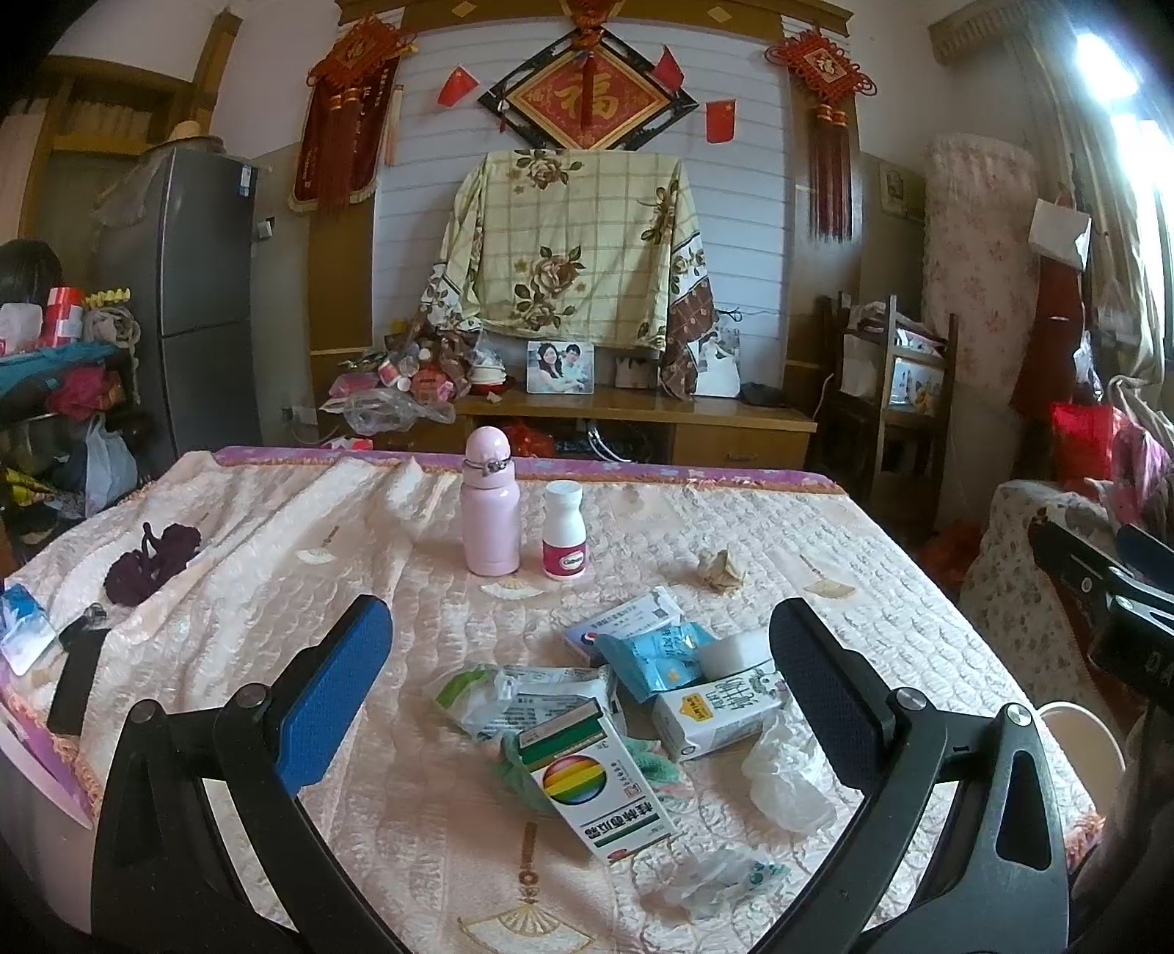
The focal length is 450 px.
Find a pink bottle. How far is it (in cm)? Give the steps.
Location: (491, 503)
Opposite edges: (460, 502), (519, 501)
Size in the image = sqrt((519 - 460)**2 + (502 - 501)**2) = 59 px
Physical size ~ 6.6 cm
Distance = focal length * physical size / size in the image = 450 * 6.6 / 59 = 50.3 cm
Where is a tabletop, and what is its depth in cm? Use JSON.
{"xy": [221, 558], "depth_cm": 42.3}
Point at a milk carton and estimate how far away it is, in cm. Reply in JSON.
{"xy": [716, 709], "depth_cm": 29.0}
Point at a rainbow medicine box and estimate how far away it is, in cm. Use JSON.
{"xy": [599, 789], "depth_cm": 20.1}
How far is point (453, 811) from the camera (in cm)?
23.5
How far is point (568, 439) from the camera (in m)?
1.687
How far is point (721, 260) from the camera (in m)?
1.613
